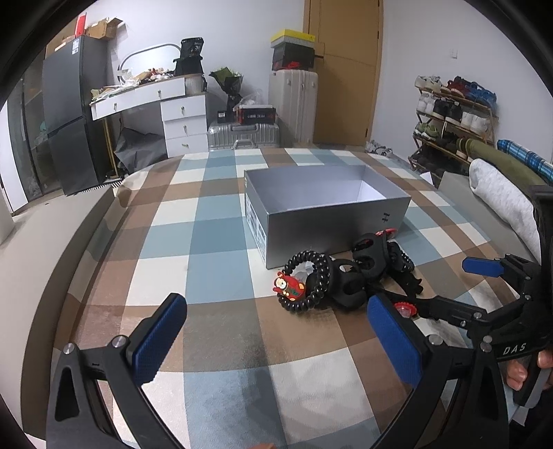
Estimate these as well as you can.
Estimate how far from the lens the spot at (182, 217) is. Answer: That's 27.0cm.
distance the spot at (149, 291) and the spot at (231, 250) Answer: Estimated: 9.8cm.
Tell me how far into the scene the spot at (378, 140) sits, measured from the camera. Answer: Its depth is about 201.7cm.
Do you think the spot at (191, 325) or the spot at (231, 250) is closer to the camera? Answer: The spot at (191, 325) is closer to the camera.
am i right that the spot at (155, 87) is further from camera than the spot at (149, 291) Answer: Yes
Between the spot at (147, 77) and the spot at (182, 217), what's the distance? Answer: I'd say 161.1cm.
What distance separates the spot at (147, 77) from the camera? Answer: I'd say 102.4cm.
